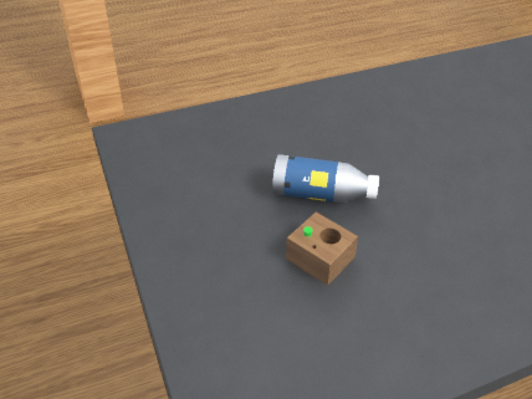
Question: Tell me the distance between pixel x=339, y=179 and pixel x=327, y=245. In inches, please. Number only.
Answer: 4.2

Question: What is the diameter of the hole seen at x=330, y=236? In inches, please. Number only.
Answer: 1.0

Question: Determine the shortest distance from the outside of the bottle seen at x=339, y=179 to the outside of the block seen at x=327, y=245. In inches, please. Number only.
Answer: 1.7

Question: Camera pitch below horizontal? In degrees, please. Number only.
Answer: 44

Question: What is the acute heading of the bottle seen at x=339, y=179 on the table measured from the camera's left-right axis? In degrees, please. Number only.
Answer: 11

